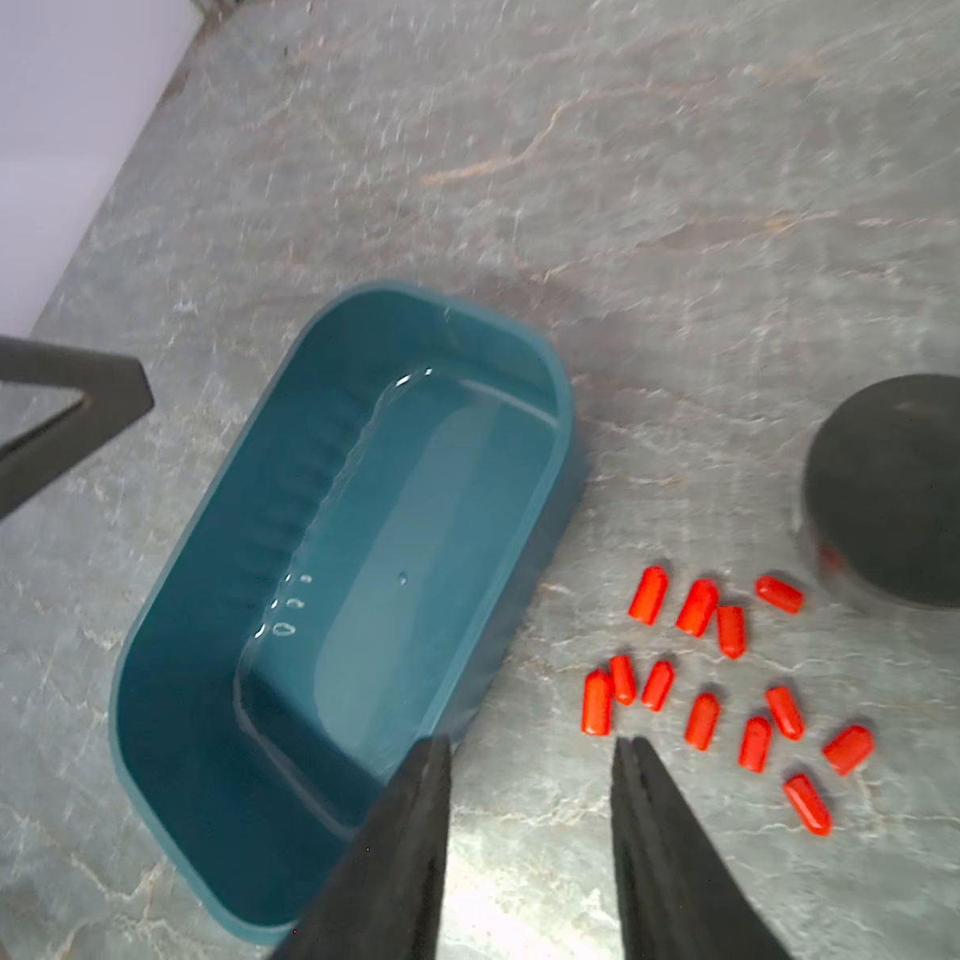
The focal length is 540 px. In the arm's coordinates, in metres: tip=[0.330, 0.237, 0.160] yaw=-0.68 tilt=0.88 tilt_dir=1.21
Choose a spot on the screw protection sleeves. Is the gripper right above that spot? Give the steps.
Screw protection sleeves: pixel (696, 608)
Going straight down, the gripper lands at: (654, 721)
Offset right in the image ≈ 0.021 m
Offset up in the image ≈ 0.042 m
Image right, in the arm's axes = (cos(yaw), sin(yaw)) = (cos(-0.68), sin(-0.68)) = (0.778, -0.629)
Image up, in the arm's axes = (-sin(yaw), cos(yaw)) = (0.629, 0.778)
Move = offset right · image right + offset up · image up = 0.021 · (0.778, -0.629) + 0.042 · (0.629, 0.778) = (0.043, 0.019) m
New position = tip + move = (0.330, 0.237) + (0.043, 0.019) = (0.373, 0.256) m
Distance to move = √(0.043² + 0.019²) = 0.047 m
Lined up (within 0.02 m)? 0.047 ≥ 0.02, so no
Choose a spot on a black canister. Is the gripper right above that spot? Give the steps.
Black canister: pixel (938, 489)
Going straight down, the gripper lands at: (654, 721)
Offset right in the image ≈ 0.098 m
Offset up in the image ≈ 0.066 m
Image right, in the arm's axes = (cos(yaw), sin(yaw)) = (cos(-0.68), sin(-0.68)) = (0.778, -0.629)
Image up, in the arm's axes = (-sin(yaw), cos(yaw)) = (0.629, 0.778)
Move = offset right · image right + offset up · image up = 0.098 · (0.778, -0.629) + 0.066 · (0.629, 0.778) = (0.118, -0.010) m
New position = tip + move = (0.330, 0.237) + (0.118, -0.010) = (0.448, 0.227) m
Distance to move = √(0.118² + (-0.010)²) = 0.118 m
Lined up (within 0.02 m)? 0.118 ≥ 0.02, so no
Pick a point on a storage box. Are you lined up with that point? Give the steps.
Storage box: pixel (193, 646)
Going straight down, the gripper lands at: (654, 721)
Offset right in the image ≈ -0.227 m
Offset up in the image ≈ 0.028 m
Image right, in the arm's axes = (cos(yaw), sin(yaw)) = (cos(-0.68), sin(-0.68)) = (0.778, -0.629)
Image up, in the arm's axes = (-sin(yaw), cos(yaw)) = (0.629, 0.778)
Move = offset right · image right + offset up · image up = -0.227 · (0.778, -0.629) + 0.028 · (0.629, 0.778) = (-0.159, 0.165) m
New position = tip + move = (0.330, 0.237) + (-0.159, 0.165) = (0.171, 0.402) m
Distance to move = √((-0.159)² + 0.165²) = 0.229 m
Lined up (within 0.02 m)? 0.229 ≥ 0.02, so no
